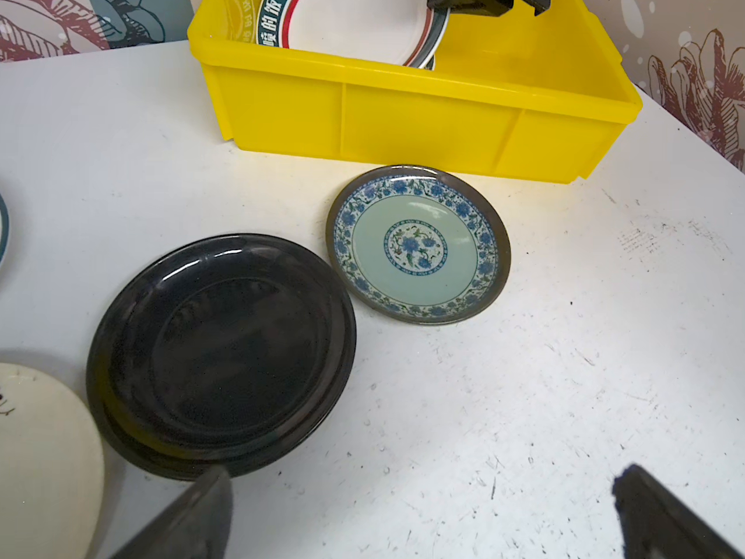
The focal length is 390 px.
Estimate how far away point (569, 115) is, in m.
0.330
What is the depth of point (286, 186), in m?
0.340
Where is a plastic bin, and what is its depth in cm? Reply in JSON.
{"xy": [411, 119], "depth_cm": 32.5}
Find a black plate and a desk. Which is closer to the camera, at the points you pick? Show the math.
Black plate: at (222, 343), depth ≈ 25.6 cm
Desk: at (591, 343), depth ≈ 31.6 cm
Comparison: 25.6 < 31.6
Closer: black plate
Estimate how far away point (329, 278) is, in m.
0.282
